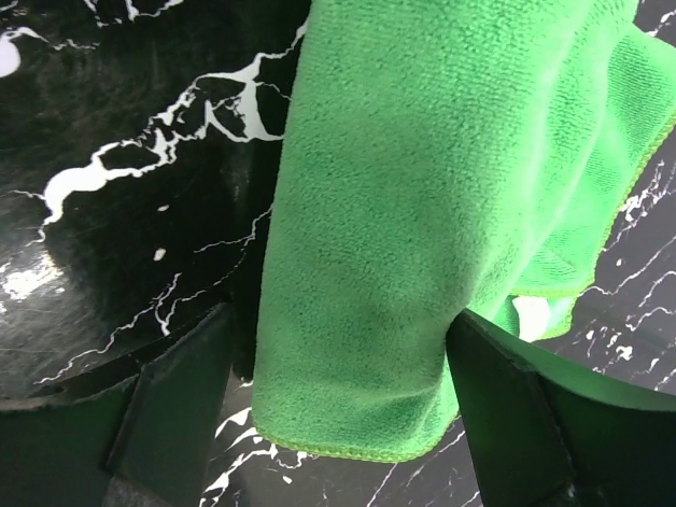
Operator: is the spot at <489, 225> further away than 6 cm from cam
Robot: Yes
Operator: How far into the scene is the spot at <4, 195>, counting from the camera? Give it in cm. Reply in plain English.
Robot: The distance between the lens and the spot at <4, 195> is 11.4 cm.
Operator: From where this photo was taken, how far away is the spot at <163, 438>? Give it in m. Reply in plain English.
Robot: Along the camera's viewing axis, the spot at <163, 438> is 0.090 m out.
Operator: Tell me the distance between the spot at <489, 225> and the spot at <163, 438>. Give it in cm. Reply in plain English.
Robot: Measured in 3D, the distance from the spot at <489, 225> to the spot at <163, 438> is 9.6 cm.
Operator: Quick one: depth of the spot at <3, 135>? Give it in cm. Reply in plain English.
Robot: In this image, the depth of the spot at <3, 135> is roughly 11.0 cm.
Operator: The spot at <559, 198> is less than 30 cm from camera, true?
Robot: Yes
